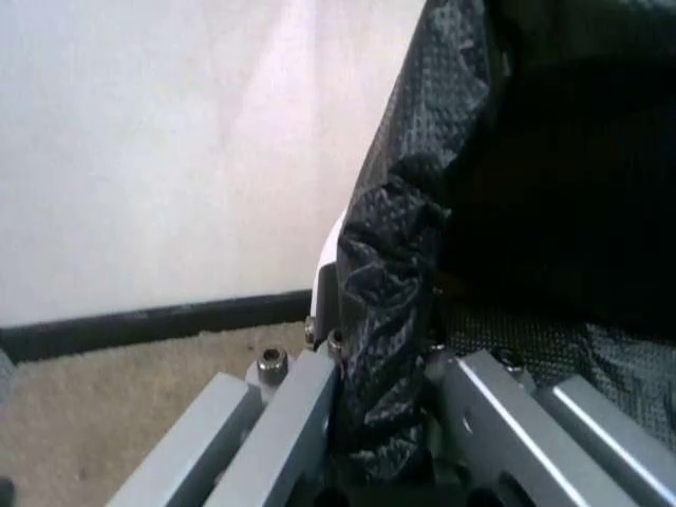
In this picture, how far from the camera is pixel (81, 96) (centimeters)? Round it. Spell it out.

Thirty-four centimetres

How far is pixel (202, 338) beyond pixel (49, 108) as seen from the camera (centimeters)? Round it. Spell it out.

Twenty-one centimetres

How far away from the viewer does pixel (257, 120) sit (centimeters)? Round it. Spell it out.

Thirty-nine centimetres

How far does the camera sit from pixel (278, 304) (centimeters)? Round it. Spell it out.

Fifty-five centimetres

